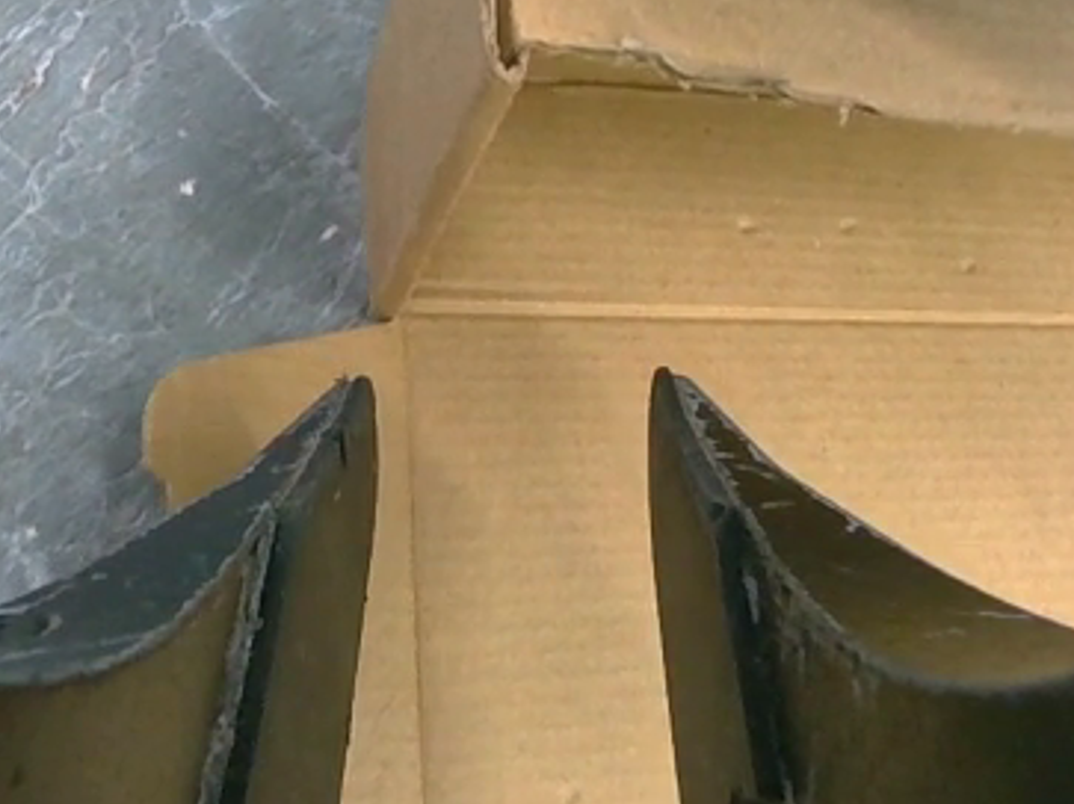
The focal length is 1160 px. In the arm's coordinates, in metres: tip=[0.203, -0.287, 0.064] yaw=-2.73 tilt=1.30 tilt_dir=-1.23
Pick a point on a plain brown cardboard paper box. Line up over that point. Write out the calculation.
Plain brown cardboard paper box: pixel (835, 178)
Where the gripper would land: (435, 503)
Gap right in the image ≈ 0.081 m
Gap up in the image ≈ 0.070 m
Image right, in the arm's axes = (cos(yaw), sin(yaw)) = (cos(-2.73), sin(-2.73)) = (-0.916, -0.400)
Image up, in the arm's axes = (-sin(yaw), cos(yaw)) = (0.400, -0.916)
Move = gap right × image right + gap up × image up = 0.081 × (-0.916, -0.400) + 0.070 × (0.400, -0.916) = (-0.046, -0.097) m
Target = tip + move = (0.203, -0.287) + (-0.046, -0.097) = (0.157, -0.384) m
Length of the move = √((-0.046)² + (-0.097)²) = 0.107 m
Lined up before the move (within 0.02 m)? 0.107 ≥ 0.02, so no
